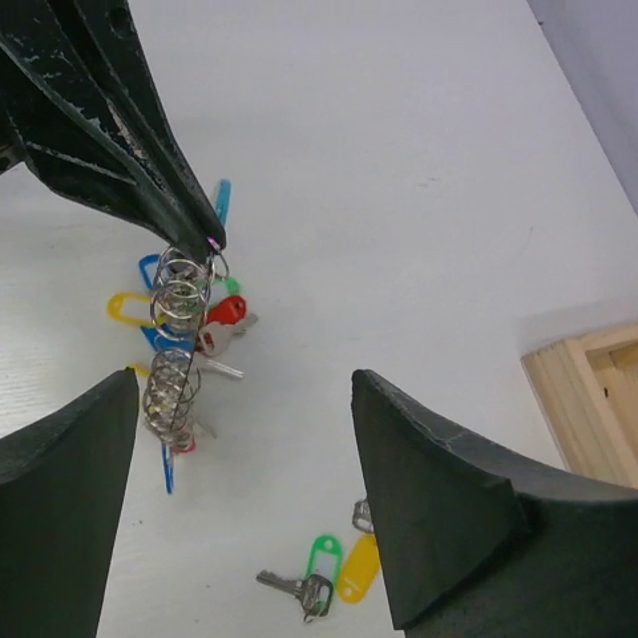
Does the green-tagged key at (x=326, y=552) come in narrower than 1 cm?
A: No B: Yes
A
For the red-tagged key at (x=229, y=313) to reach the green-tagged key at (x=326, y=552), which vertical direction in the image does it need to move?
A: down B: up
A
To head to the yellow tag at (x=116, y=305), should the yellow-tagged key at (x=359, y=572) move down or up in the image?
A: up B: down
A
